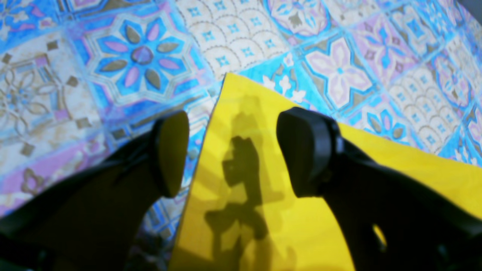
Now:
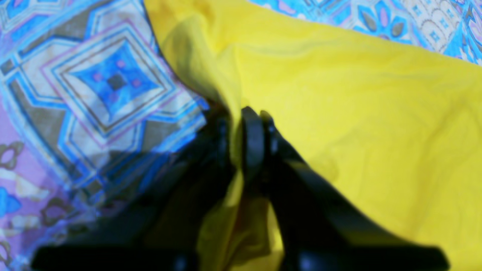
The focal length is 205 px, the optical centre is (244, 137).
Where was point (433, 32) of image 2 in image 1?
[429, 136]
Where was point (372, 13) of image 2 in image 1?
[378, 119]
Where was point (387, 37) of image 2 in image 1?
[389, 138]
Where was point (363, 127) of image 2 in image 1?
hidden
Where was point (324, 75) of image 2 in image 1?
hidden
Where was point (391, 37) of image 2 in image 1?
[392, 138]
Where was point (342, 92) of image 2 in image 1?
hidden
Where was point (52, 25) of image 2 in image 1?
[160, 112]
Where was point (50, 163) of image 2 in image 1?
hidden
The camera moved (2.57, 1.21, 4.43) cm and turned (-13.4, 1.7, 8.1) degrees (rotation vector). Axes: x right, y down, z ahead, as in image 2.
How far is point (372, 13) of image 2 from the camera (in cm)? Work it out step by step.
In image 1: (378, 119)
Lens distortion: small
Corrected for the turn = (378, 119) rotated by (13.4, -1.7, -8.1) degrees = (370, 50)
Shift in y = 50 - 13 = 37 px
Pixels from centre = 50 - 137 = -87 px
Depth = (focal length * move down - pixels from centre * move ahead) / shift = (205 * 1.21 - (-87) * 4.43) / 37 = (248.05 - (-385.41)) / 37 = 633.46 / 37 = 17.1 cm
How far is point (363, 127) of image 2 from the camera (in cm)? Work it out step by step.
In image 1: hidden, so can't triangulate
Estimated depth ~ 13.9 cm
